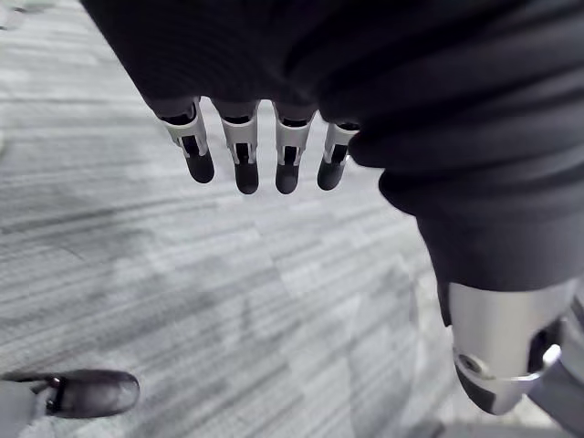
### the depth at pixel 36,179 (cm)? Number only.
47.7

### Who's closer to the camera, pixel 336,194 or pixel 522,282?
pixel 522,282

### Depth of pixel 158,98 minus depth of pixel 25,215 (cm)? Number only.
-35.9

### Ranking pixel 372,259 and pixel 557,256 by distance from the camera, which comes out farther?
pixel 372,259

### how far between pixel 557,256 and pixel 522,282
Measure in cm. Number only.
1.0

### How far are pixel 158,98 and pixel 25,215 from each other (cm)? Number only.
53.9

